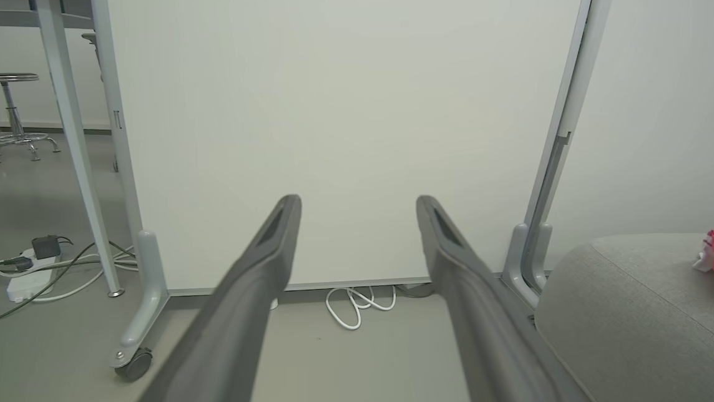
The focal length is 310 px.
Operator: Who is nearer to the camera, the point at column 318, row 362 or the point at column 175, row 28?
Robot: The point at column 175, row 28 is closest.
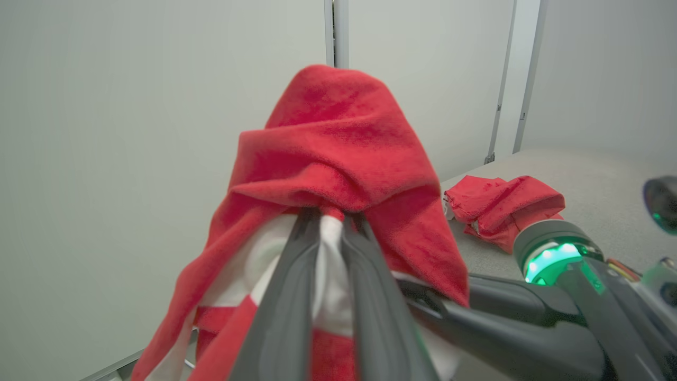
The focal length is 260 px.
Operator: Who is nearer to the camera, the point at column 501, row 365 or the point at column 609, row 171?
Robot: The point at column 501, row 365 is closest.
